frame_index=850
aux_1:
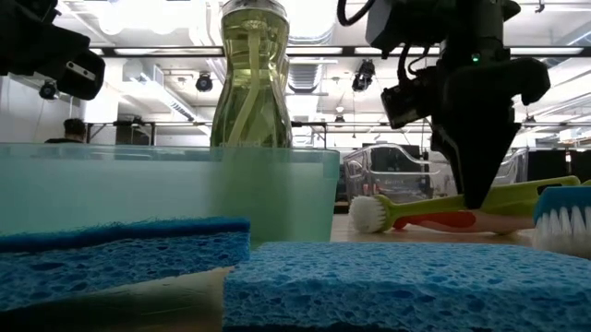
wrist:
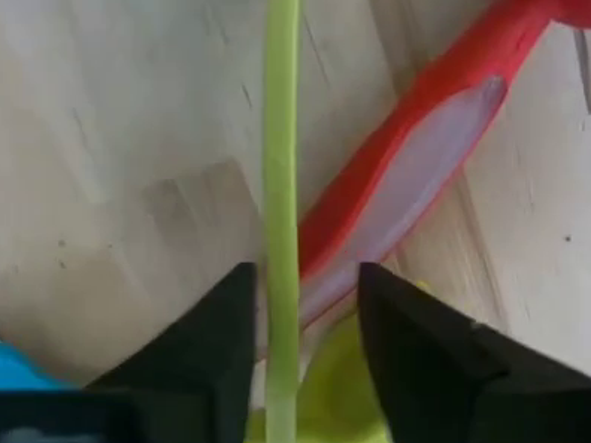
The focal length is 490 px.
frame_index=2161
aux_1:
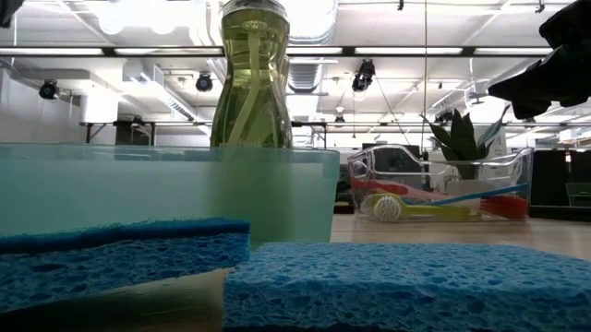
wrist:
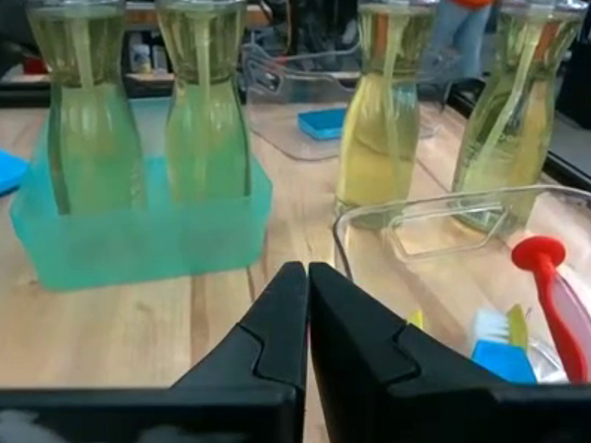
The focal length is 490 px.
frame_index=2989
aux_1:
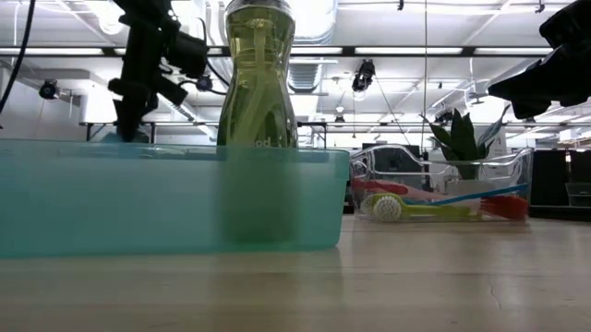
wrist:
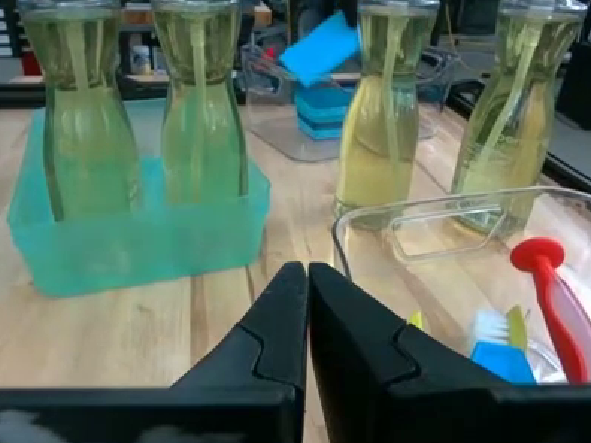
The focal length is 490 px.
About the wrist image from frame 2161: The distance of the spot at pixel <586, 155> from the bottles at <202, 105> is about 126 inches.
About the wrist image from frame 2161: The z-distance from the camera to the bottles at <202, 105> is 13 inches.
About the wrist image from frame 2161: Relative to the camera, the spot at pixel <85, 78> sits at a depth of 12 inches.
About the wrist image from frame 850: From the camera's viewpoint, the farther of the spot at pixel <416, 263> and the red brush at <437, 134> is the spot at pixel <416, 263>.
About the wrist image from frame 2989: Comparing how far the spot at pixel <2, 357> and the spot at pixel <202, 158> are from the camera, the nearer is the spot at pixel <2, 357>.
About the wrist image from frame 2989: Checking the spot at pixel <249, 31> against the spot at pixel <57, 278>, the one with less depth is the spot at pixel <57, 278>.
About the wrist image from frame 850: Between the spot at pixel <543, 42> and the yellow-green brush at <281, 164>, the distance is 3 inches.
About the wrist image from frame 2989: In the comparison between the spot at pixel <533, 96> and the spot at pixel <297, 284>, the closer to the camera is the spot at pixel <297, 284>.
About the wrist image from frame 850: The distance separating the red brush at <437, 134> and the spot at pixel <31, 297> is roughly 5 inches.
